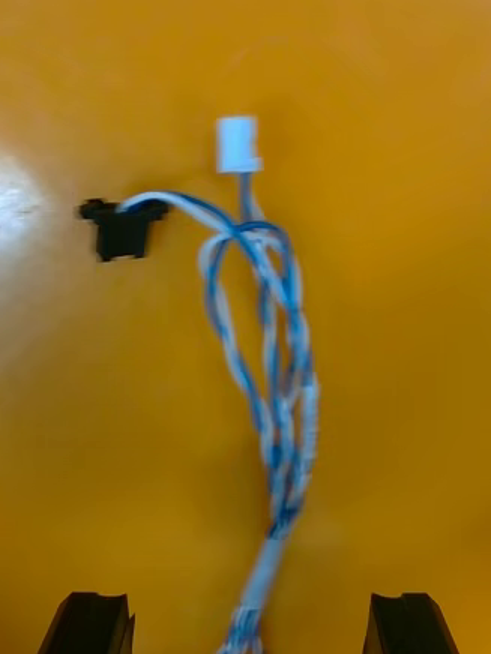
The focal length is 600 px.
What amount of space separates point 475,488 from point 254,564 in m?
0.051

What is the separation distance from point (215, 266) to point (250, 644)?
9.6cm

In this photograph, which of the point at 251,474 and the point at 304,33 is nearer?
the point at 304,33

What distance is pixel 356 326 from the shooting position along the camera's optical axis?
0.361 ft

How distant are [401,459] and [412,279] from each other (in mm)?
38

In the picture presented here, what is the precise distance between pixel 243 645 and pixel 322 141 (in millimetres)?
115

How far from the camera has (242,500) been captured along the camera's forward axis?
0.418 feet

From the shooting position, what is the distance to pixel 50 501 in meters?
0.133

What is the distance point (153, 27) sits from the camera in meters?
0.094

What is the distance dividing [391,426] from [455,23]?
7.2 cm

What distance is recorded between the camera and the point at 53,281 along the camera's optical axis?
113 millimetres

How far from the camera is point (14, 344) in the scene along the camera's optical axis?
118 mm

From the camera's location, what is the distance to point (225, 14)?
9.3 centimetres

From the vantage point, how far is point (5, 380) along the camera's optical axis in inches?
4.79

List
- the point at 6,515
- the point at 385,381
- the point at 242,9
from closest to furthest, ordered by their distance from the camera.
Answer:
1. the point at 242,9
2. the point at 385,381
3. the point at 6,515

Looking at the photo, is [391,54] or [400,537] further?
[400,537]

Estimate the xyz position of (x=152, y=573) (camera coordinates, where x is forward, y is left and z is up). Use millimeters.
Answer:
(138, 22, -57)

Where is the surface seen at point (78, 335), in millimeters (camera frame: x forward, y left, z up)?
(116, 32, -2)

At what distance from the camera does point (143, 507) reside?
5.14 inches

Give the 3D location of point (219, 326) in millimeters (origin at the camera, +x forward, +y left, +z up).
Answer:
(107, 5, 0)

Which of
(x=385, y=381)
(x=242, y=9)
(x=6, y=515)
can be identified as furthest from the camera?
(x=6, y=515)

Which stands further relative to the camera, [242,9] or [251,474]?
[251,474]
